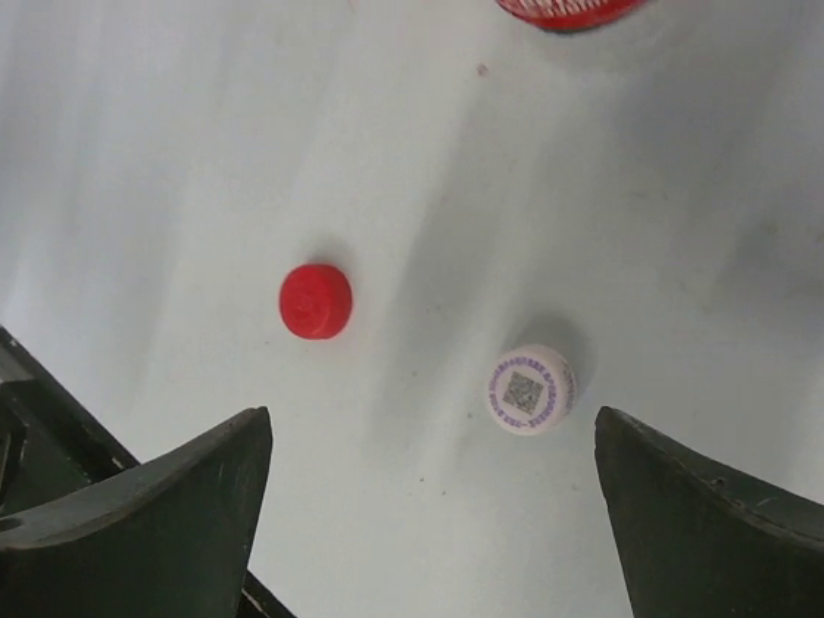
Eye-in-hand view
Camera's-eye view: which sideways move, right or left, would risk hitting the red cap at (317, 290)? Left
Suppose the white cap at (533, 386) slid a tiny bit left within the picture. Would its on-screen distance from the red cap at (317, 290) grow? No
